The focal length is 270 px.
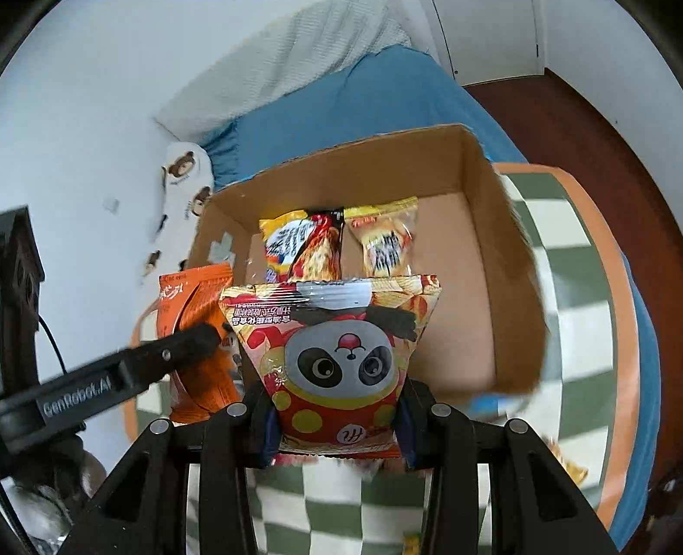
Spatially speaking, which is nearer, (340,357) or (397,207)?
(340,357)

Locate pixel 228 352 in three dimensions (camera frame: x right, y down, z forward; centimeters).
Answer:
(-6.7, 4.4, 14.5)

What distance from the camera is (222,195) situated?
0.308 meters

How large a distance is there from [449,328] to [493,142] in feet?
2.325

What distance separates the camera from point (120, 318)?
809 mm

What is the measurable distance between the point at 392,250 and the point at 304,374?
22.1 cm

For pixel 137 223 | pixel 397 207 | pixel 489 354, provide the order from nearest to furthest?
pixel 489 354, pixel 397 207, pixel 137 223

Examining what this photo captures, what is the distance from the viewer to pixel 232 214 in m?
0.342

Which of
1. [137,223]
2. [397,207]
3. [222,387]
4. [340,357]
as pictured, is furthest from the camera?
[137,223]

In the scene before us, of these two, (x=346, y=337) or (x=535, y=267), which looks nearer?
(x=346, y=337)

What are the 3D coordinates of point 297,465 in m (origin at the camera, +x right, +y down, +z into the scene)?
(-0.057, 0.246, 0.287)

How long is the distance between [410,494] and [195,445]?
296 mm

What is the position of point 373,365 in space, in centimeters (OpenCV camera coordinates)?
(1.1, 2.9, 8.7)

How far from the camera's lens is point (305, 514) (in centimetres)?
26.4

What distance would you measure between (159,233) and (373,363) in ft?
4.435

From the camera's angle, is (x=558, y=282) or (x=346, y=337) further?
(x=558, y=282)

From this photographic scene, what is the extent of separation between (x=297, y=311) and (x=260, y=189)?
0.848ft

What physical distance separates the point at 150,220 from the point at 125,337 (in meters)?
0.601

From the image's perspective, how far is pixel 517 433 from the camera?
5.7cm

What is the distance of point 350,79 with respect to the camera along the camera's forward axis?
103.4 cm

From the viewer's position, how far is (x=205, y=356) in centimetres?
12.7

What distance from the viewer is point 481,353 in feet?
0.810

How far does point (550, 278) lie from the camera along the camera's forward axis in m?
0.241
